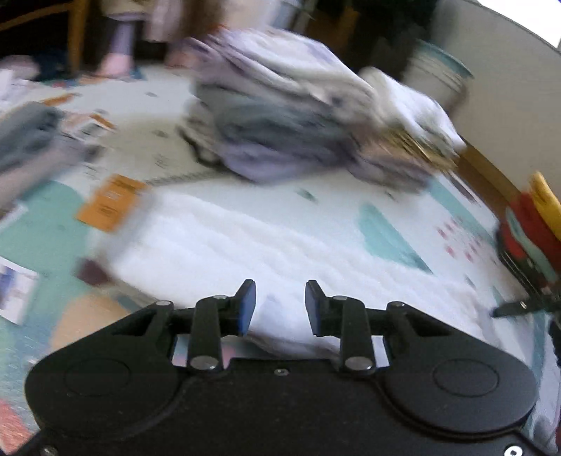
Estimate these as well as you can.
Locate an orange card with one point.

110,203

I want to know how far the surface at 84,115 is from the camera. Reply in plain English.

From the lens, the surface at 84,115 is about 34.1cm away.

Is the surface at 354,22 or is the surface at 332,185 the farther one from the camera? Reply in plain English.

Of the two, the surface at 354,22 and the surface at 332,185, the farther is the surface at 354,22.

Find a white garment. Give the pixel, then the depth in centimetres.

267,242, 24.7cm

